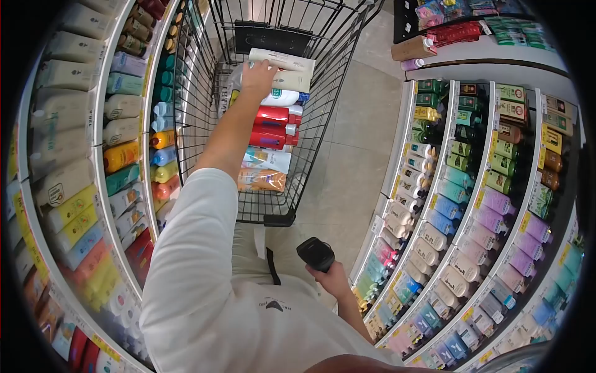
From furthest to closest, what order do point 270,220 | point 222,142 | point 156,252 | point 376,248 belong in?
point 376,248 > point 270,220 > point 222,142 > point 156,252

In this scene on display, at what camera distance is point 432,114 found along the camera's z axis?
0.915 m

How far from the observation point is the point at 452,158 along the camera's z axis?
0.814m

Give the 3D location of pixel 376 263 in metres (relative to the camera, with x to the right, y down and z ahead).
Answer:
(0.627, 0.586, 1.382)

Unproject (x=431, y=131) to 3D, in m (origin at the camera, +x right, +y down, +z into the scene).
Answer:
(0.875, -0.399, 0.989)

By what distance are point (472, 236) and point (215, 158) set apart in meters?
1.112

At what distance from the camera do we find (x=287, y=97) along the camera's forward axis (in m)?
0.560

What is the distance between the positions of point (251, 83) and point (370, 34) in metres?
1.200

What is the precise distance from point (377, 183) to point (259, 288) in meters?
1.340

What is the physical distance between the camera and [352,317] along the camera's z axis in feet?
1.306

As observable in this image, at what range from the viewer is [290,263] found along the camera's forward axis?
0.661m

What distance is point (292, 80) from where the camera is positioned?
20.63 inches

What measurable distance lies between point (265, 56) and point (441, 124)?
1149 mm

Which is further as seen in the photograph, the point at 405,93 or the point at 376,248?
the point at 376,248

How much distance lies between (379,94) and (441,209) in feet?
2.864

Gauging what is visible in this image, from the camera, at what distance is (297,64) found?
502mm

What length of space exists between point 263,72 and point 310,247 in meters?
0.473

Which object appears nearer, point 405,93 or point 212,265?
point 212,265

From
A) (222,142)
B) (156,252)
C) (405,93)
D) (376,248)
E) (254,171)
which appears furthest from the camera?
(376,248)

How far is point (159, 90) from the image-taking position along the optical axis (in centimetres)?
60.9

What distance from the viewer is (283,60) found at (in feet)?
1.587

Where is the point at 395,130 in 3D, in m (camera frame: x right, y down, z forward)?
(0.728, -0.464, 1.259)
